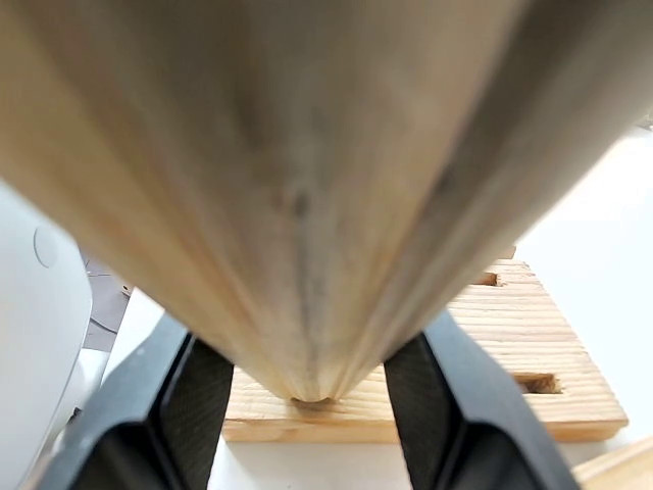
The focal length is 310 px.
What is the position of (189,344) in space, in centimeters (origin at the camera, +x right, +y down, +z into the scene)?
(-2.8, 1.7, 6.6)

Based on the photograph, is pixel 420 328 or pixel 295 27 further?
pixel 420 328

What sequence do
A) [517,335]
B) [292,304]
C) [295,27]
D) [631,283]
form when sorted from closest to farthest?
[295,27], [292,304], [517,335], [631,283]

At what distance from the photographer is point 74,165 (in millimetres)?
36

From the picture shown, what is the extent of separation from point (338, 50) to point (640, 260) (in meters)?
0.39

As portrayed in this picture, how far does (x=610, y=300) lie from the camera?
0.806ft

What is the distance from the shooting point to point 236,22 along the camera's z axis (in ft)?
0.09

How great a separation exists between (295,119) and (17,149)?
1.27 inches

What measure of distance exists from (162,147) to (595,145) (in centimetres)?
5.2

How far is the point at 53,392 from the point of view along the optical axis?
145mm

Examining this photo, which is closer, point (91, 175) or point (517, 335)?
point (91, 175)

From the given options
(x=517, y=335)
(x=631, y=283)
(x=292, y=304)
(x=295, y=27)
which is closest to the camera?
(x=295, y=27)

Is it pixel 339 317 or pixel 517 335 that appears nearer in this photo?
pixel 339 317

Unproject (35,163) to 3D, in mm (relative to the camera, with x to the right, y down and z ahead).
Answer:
(-33, -12, 36)

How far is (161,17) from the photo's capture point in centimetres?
2.8

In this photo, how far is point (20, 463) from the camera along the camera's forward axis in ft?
0.41

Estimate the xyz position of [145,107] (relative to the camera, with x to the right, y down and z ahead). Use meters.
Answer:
(-0.018, -0.016, 0.032)

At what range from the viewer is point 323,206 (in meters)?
0.04

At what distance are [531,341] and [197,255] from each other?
0.16 metres

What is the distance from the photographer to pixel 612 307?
0.788 ft

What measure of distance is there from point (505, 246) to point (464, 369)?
0.03 meters

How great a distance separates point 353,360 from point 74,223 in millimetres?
59

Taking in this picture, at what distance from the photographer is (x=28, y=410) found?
0.13 meters
